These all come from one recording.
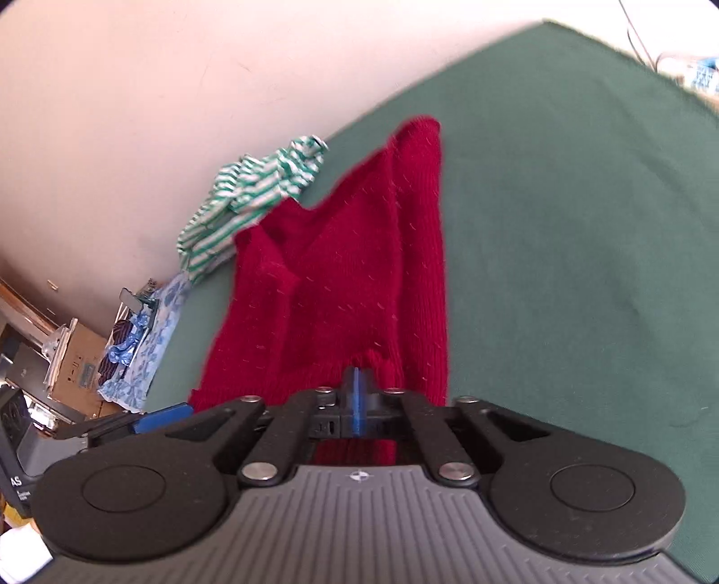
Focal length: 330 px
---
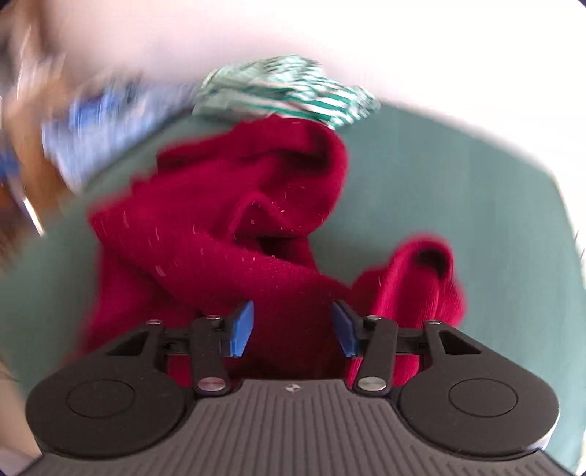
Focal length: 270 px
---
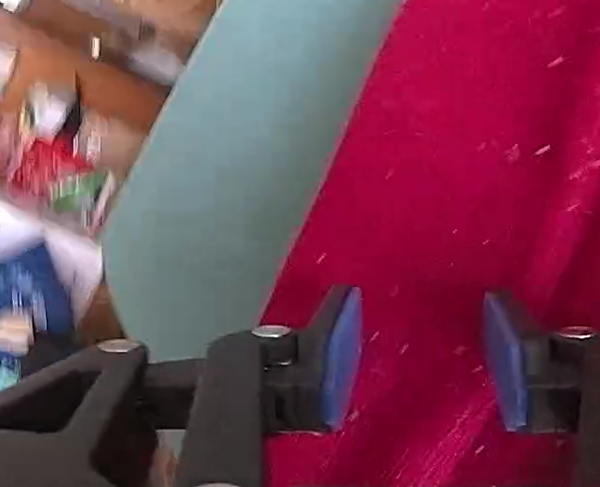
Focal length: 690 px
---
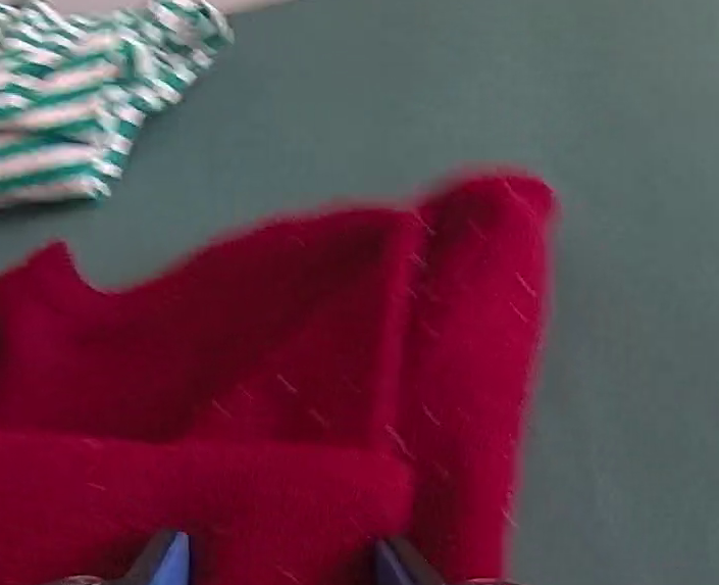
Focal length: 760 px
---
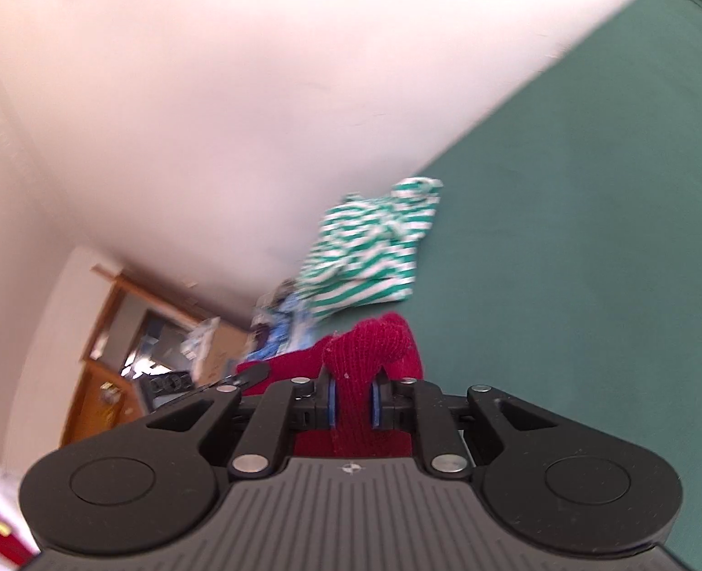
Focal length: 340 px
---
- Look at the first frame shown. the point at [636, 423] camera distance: 4.4 inches.
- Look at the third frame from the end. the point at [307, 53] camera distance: 14.4 inches.
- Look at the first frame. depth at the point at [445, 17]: 15.7 inches.
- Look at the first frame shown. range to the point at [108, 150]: 25.5 inches.
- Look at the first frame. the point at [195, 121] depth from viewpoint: 23.7 inches.
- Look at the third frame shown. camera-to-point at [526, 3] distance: 7.1 inches.
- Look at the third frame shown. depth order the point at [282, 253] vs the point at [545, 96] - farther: The point at [282, 253].
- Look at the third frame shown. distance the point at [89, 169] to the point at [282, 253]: 86.7 inches.
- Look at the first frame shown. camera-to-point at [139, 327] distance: 33.1 inches.
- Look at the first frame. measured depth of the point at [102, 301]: 51.1 inches.
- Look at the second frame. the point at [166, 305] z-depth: 6.4 inches.
